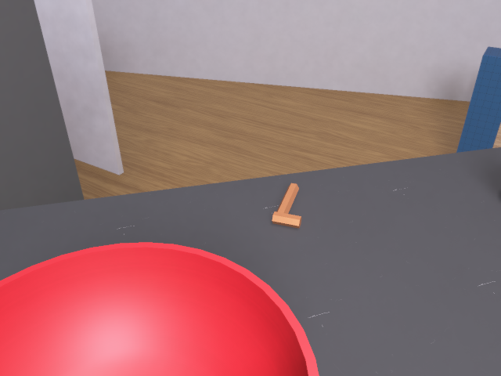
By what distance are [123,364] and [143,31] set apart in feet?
13.46

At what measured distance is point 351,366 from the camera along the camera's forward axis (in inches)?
7.51

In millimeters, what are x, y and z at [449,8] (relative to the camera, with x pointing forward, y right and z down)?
(3242, 1421, -1282)

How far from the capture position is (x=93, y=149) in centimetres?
267.1

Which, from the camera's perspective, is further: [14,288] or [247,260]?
[247,260]

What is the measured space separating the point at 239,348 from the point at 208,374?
0.02 m

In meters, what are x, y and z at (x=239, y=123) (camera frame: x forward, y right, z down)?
(3.247, -0.075, -0.461)

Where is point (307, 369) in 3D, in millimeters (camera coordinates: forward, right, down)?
(133, 17, 53)

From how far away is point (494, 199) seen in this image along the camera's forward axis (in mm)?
293

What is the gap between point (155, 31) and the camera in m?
3.90

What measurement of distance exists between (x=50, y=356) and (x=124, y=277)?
0.129 feet

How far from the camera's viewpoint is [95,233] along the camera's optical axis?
0.875 ft

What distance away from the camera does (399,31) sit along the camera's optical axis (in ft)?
11.18

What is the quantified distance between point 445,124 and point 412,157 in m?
0.59

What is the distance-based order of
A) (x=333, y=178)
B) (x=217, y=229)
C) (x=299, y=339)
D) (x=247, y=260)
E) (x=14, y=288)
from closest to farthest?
1. (x=299, y=339)
2. (x=14, y=288)
3. (x=247, y=260)
4. (x=217, y=229)
5. (x=333, y=178)

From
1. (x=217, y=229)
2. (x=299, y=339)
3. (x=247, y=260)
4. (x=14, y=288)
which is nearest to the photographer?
(x=299, y=339)

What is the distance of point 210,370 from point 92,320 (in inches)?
2.02

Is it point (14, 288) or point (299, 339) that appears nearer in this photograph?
point (299, 339)

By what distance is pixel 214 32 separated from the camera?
3776mm

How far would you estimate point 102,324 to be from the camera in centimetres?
18.4

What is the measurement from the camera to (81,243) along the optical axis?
25.9 centimetres

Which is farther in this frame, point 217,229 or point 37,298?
point 217,229

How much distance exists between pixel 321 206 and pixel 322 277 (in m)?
0.06
